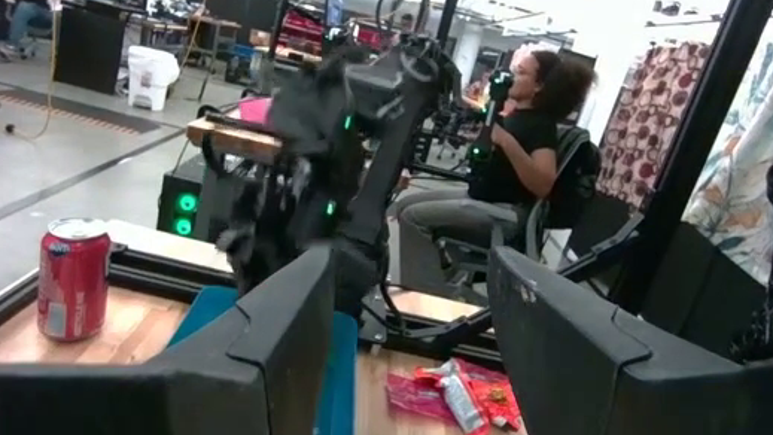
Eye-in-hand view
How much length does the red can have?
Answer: Approximately 0.132 metres.
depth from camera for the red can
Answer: Approximately 0.493 metres.
